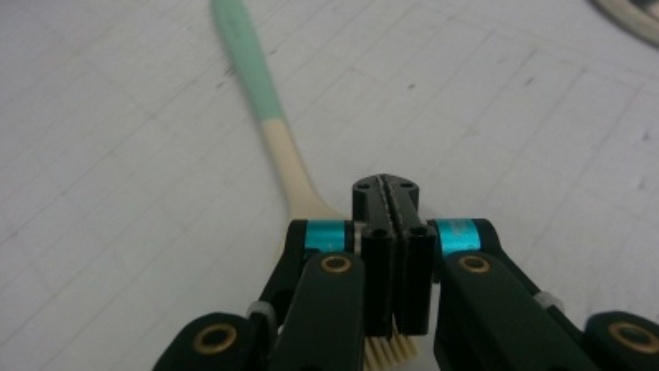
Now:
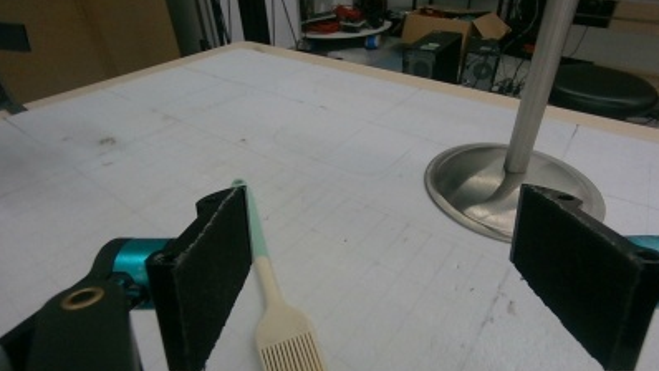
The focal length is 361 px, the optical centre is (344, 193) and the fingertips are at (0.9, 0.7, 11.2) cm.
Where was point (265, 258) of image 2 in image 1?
[278, 121]
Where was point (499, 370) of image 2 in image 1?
out of view
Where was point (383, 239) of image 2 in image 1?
[485, 81]
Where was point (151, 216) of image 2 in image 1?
[100, 58]
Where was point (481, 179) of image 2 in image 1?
out of view
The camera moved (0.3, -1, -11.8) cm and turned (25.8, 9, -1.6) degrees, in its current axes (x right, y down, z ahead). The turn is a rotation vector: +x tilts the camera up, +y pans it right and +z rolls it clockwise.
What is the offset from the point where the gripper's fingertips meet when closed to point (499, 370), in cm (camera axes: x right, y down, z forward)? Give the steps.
Same point in image 1: out of view, so can't triangulate
Depth by eye ≈ 18.9 cm
Right of the camera ≈ 8.2 cm
Down from the camera ≈ 9.4 cm
Offset = (right, down, depth) - fingertips = (8.2, 9.4, 18.9) - (0.9, 0.7, 11.2) = (7.3, 8.7, 7.7) cm
Between the fingers? no
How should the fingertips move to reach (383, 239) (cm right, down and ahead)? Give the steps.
Same point in image 1: (485, 81)
Lens distortion: small
Without the rotation = (485, 81) rotated by (-25.8, -9, 1.6) degrees = (420, 252)
Parallax in x = 420 - 383 = 37 px
Pixels from centre = 420 - 344 = 76 px
Depth = (focal length * move right - pixels from centre * move ahead) / parallax = (361 * 0.3 - 76 * (-11.8)) / 37 = (108.3 - (-896.8)) / 37 = 1005.1 / 37 = 27.2 cm
Right of the camera = (x - centre x) * depth / focal length = (383 - 344) * 27.2 / 361 = 2.9 cm
Down from the camera = (y - centre y) * depth / focal length = (239 - 193) * 27.2 / 361 = 3.5 cm
Offset = (right, down, depth) - fingertips = (2.9, 3.5, 27.2) - (0.9, 0.7, 11.2) = (2.0, 2.8, 16.0) cm
Between the fingers? no
